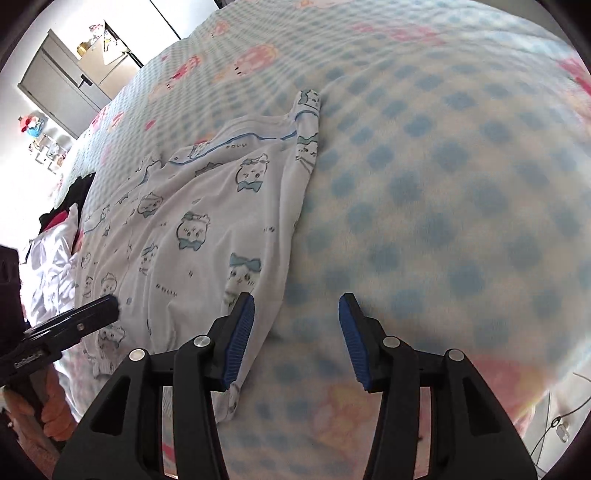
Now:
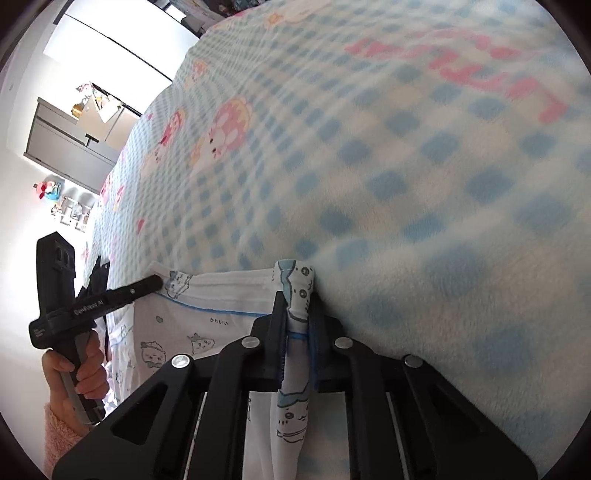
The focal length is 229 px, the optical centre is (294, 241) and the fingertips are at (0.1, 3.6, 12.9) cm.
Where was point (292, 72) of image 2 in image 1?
[312, 34]
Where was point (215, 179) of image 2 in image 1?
[242, 84]
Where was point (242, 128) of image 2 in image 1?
[268, 59]
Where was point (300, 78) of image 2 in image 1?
[319, 37]
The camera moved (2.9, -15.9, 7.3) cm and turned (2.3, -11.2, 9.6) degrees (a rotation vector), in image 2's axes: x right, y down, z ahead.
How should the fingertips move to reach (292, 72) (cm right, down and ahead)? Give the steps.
In image 1: (312, 34)
Lens distortion: too large to triangulate
Estimated depth ≈ 20.3 cm
Right of the camera ≈ -0.2 cm
Down from the camera ≈ -18.9 cm
Offset = (right, down, depth) - fingertips = (-0.2, -18.9, 20.3) - (0.1, 3.6, 12.9) = (-0.3, -22.5, 7.4) cm
Would the fingertips close on that exact spot? no
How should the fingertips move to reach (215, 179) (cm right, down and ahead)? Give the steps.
In image 1: (242, 84)
Lens distortion: too large to triangulate
Estimated depth ≈ 25.4 cm
Right of the camera ≈ -9.3 cm
Down from the camera ≈ -7.4 cm
Offset = (right, down, depth) - fingertips = (-9.3, -7.4, 25.4) - (0.1, 3.6, 12.9) = (-9.4, -11.0, 12.5) cm
Would the fingertips close on that exact spot? no
